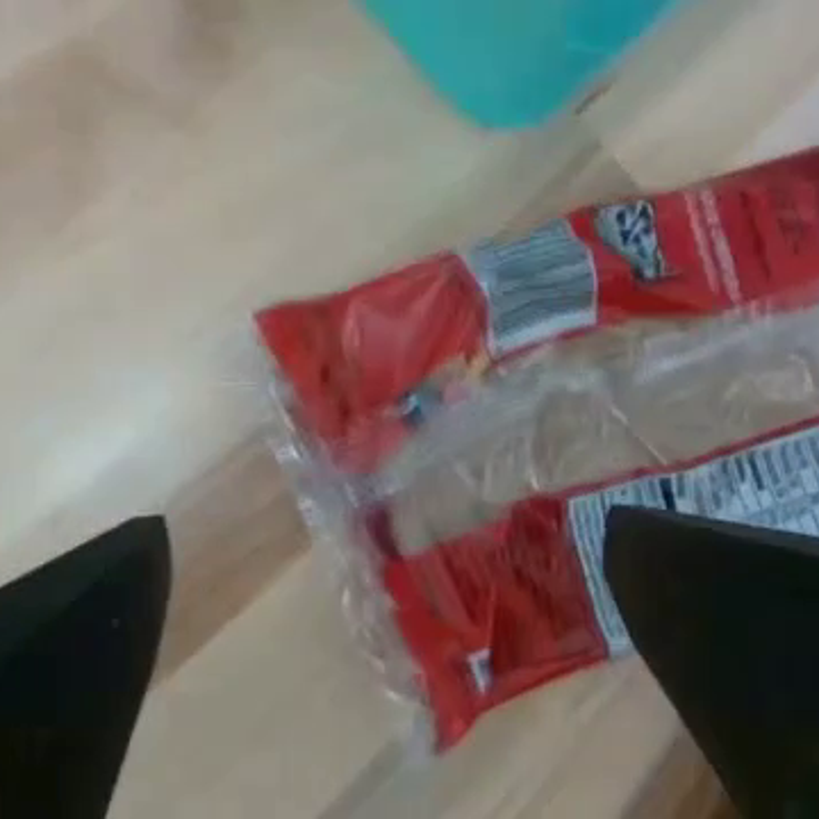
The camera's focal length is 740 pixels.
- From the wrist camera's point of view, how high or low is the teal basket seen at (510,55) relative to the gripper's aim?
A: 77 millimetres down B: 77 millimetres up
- B
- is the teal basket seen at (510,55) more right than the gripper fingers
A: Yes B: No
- A
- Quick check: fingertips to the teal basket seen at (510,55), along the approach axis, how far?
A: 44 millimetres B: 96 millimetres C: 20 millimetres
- B
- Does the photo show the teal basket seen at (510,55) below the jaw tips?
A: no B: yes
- A
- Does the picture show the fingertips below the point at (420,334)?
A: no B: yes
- B
